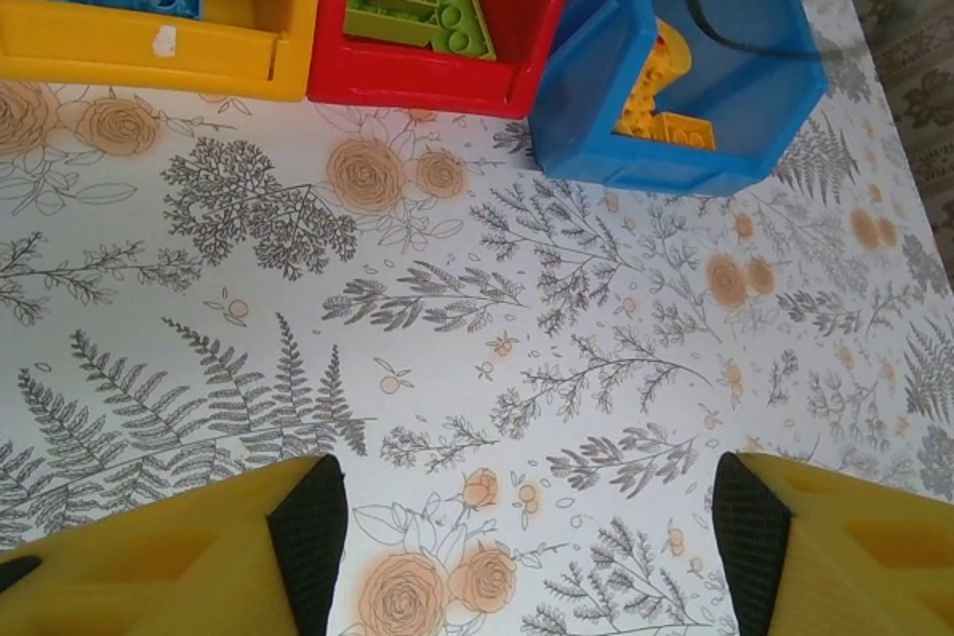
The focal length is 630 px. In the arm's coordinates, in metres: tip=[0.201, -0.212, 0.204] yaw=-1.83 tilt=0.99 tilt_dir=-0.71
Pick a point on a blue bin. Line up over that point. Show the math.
Blue bin: pixel (585, 80)
Spot straight below the gripper: (258, 505)
Gap right in the picture ≈ 0.113 m
Gap up in the picture ≈ 0.199 m
Picture right, in the arm's axes = (cos(yaw), sin(yaw)) = (cos(-1.83), sin(-1.83)) = (-0.256, -0.967)
Picture up, in the arm's axes = (-sin(yaw), cos(yaw)) = (0.967, -0.256)
Move = gap right × picture right + gap up × picture up = 0.113 × (-0.256, -0.967) + 0.199 × (0.967, -0.256) = (0.164, -0.160) m
New position = tip + move = (0.201, -0.212) + (0.164, -0.160) = (0.365, -0.372) m
Length of the move = √(0.164² + (-0.160)²) = 0.229 m
Lined up to begin with (within 0.02 m)? 0.229 ≥ 0.02, so no
